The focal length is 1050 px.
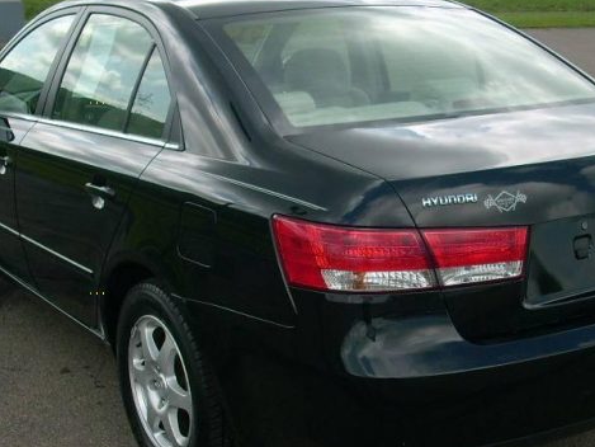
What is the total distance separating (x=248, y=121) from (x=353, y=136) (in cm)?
34

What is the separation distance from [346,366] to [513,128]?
1032 millimetres

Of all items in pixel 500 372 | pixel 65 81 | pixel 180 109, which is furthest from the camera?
pixel 65 81

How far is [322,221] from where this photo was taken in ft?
9.40

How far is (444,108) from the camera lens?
143 inches

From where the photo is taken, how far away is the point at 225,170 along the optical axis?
3.26m

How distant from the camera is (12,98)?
495cm

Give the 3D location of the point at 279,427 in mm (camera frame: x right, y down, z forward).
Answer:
(-51, 594, 3063)

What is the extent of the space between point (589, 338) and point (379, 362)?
25.0 inches

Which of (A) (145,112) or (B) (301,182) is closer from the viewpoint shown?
(B) (301,182)

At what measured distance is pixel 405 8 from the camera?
432 cm

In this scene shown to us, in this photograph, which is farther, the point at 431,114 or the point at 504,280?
the point at 431,114

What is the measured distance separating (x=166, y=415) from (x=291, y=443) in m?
0.67

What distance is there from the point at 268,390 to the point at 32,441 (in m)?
1.35

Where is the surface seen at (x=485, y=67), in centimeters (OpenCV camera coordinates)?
(72, -59, 398)

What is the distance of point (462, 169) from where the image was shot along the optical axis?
2938 millimetres

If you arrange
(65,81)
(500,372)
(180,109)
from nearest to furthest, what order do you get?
1. (500,372)
2. (180,109)
3. (65,81)

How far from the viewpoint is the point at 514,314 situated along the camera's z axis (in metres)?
2.89

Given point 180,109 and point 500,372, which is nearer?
point 500,372

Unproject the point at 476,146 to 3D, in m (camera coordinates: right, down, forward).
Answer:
(0.54, -0.23, 3.12)

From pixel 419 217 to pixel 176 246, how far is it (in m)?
0.88

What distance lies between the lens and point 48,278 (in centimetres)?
444

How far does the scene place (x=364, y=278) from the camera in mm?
2807
